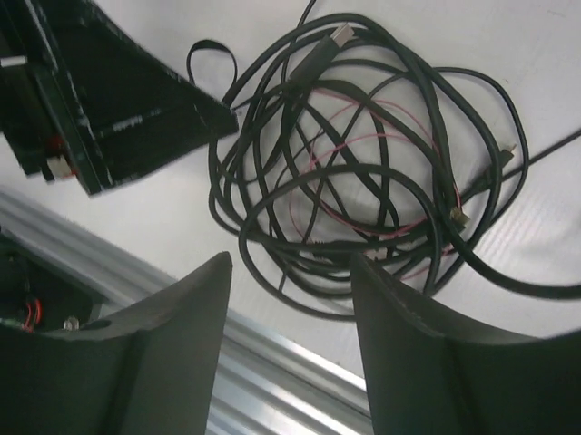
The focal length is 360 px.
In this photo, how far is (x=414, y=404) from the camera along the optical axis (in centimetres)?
7.1

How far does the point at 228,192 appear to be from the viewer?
0.858 feet

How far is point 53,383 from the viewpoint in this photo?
4.5 cm

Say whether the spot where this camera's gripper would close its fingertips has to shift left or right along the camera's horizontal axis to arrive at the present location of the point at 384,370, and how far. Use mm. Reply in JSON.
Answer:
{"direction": "right", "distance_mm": 26}

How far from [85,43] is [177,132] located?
0.051m

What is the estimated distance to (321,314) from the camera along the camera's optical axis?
25.6cm

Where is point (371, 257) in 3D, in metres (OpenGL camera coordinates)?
(0.055, -0.027, -0.245)

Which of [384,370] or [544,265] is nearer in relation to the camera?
[384,370]

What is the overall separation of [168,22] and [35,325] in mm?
304

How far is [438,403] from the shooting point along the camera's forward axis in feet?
0.201

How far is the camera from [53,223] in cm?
33.3

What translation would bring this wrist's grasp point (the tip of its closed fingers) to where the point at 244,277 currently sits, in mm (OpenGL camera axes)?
(-37, -30, -130)

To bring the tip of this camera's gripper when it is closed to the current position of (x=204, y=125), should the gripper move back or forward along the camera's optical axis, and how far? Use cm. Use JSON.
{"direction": "forward", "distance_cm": 3.2}

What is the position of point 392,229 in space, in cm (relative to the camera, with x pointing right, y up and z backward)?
(6.7, -0.8, -23.6)

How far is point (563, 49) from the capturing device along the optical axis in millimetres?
213

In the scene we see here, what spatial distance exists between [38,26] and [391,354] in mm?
152

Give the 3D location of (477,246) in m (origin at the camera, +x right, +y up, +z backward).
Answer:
(0.123, -0.019, -0.232)

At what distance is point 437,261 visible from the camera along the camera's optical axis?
219 millimetres

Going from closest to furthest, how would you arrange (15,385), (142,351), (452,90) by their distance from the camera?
(15,385), (142,351), (452,90)

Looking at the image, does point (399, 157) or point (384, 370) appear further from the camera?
point (399, 157)

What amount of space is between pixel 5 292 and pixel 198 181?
0.697ft

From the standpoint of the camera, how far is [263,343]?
0.281 m

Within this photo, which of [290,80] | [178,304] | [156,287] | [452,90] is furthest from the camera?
[156,287]

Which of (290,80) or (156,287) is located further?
(156,287)

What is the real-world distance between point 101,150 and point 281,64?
0.160m

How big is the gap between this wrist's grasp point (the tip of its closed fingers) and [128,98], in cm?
9.8

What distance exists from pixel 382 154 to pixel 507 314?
0.136 meters
